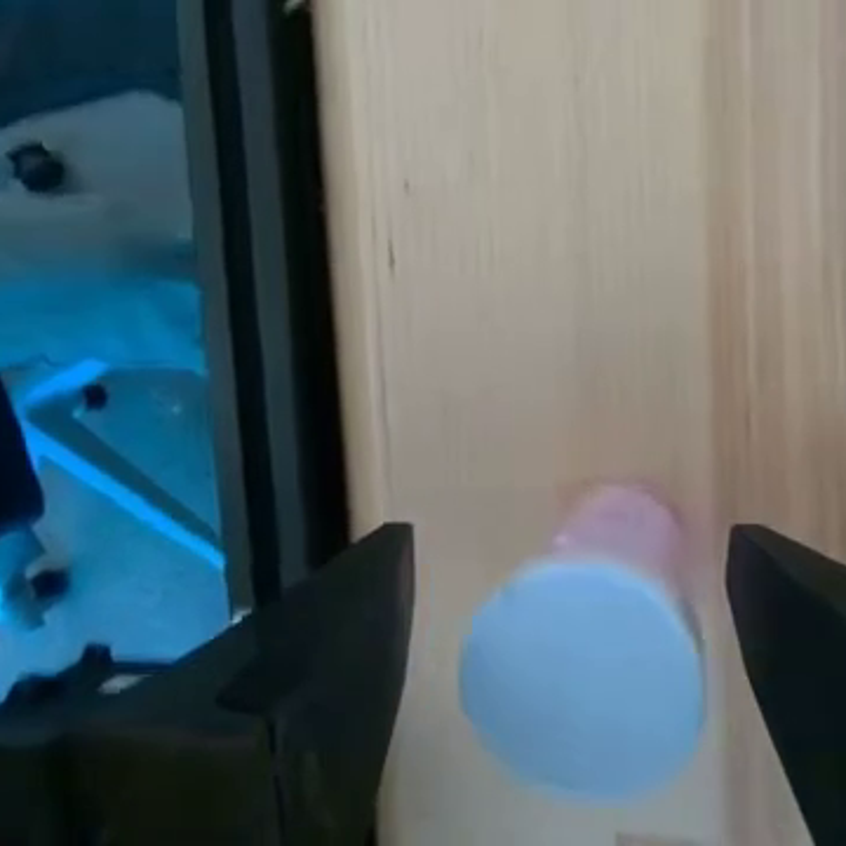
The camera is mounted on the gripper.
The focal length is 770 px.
Could you tell me how far to the left or right the small whitish pink-capped medicine bottle is from the fingers?
Left 0.4 cm.

distance camera the small whitish pink-capped medicine bottle
8.3 cm.

